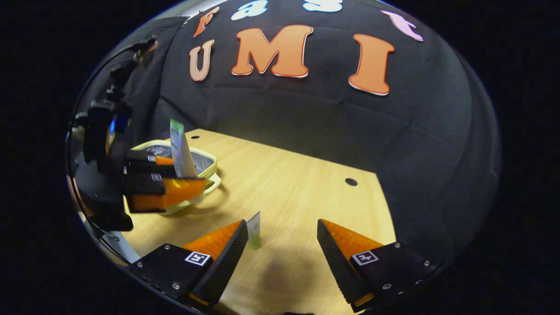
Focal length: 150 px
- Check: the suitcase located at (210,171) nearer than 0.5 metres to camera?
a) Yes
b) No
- a)
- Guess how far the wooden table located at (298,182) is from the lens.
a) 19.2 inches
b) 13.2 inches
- a)
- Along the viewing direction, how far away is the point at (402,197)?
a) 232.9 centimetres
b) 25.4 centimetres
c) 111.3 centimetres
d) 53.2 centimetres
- d)
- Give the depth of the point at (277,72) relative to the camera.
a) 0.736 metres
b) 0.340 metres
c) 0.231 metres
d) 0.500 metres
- d)
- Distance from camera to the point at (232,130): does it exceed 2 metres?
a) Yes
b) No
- b)
